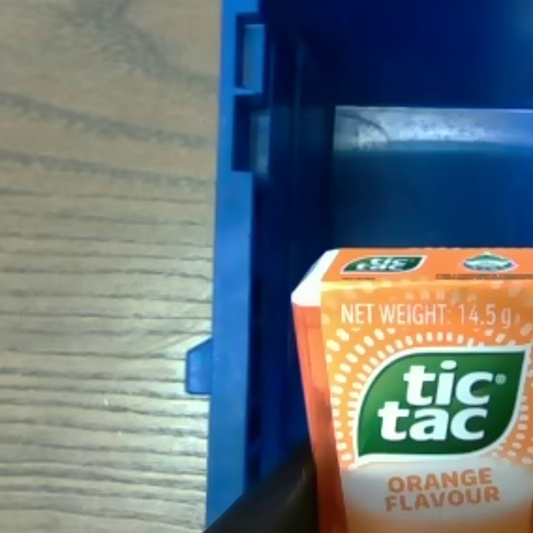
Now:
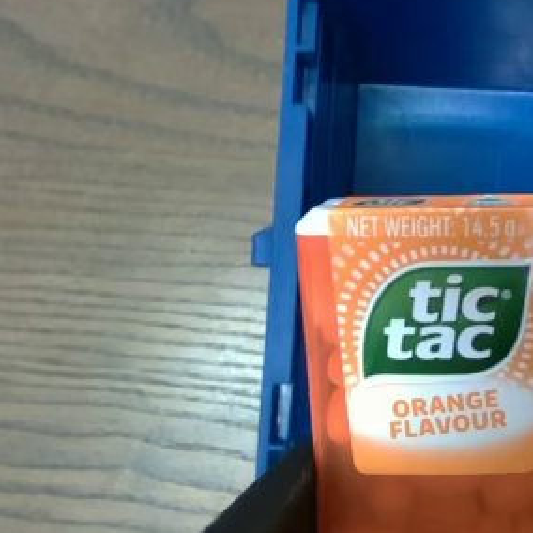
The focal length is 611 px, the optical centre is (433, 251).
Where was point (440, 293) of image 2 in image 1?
moved
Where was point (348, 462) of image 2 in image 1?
moved
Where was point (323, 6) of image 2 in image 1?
[273, 25]
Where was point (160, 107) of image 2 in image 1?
[90, 139]
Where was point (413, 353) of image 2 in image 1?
moved
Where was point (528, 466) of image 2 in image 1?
moved
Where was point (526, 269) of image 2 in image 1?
moved
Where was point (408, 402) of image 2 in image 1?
moved
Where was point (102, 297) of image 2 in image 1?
[29, 376]
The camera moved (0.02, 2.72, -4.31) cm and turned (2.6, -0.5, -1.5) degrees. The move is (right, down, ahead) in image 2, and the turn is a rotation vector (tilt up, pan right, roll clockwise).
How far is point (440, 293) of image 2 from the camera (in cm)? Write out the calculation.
In image 1: it moved, so can't triangulate
Estimated depth: about 7.2 cm
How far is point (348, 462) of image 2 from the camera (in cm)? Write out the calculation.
In image 1: it moved, so can't triangulate
Estimated depth: about 7.5 cm
